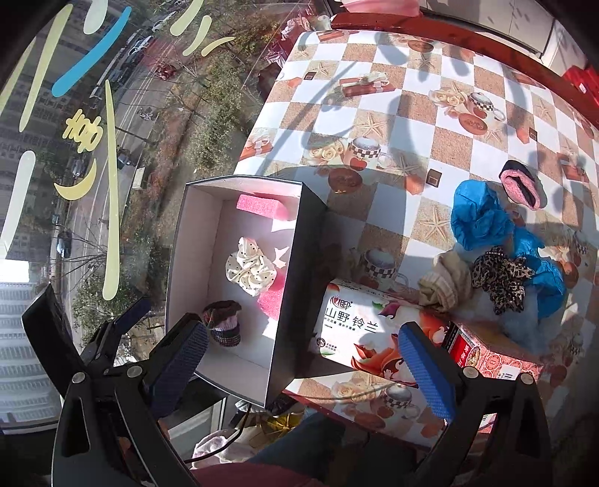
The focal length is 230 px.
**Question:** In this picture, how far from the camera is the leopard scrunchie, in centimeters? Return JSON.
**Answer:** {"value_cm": 21.8}

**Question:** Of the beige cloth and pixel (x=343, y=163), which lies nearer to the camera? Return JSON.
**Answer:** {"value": "beige cloth"}

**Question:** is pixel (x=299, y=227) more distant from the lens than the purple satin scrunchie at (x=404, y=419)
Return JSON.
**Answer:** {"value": null}

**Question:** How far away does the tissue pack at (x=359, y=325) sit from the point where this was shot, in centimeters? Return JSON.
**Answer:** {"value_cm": 24.7}

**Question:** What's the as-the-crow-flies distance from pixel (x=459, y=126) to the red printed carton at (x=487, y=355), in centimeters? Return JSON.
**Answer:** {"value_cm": 33.0}

